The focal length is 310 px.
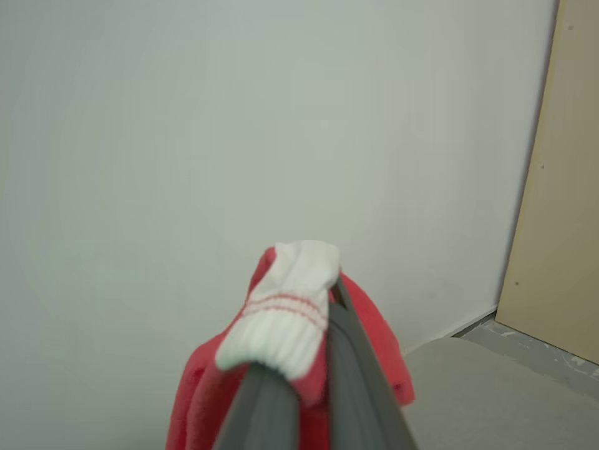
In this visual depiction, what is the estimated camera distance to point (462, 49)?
2.405 feet

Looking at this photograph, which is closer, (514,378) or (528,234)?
(514,378)

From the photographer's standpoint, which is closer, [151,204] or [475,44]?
[151,204]

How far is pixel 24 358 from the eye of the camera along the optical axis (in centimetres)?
44.8

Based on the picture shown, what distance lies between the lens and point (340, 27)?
57.9 centimetres

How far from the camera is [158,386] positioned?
22.14 inches

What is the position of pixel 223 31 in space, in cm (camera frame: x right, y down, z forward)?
(-12.2, -31.1, 48.4)

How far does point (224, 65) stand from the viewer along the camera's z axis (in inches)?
19.63

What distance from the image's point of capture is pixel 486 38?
756mm

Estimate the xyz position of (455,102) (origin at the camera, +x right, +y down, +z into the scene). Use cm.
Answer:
(40.0, -31.3, 77.4)

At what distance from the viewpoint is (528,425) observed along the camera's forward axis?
0.473 m

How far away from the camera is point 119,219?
47.2cm

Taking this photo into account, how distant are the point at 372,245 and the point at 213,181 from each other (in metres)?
0.407

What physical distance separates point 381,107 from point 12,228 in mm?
678

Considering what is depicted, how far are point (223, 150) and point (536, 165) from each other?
3.313ft

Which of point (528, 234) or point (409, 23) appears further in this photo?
point (528, 234)

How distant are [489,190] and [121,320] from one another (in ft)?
3.281
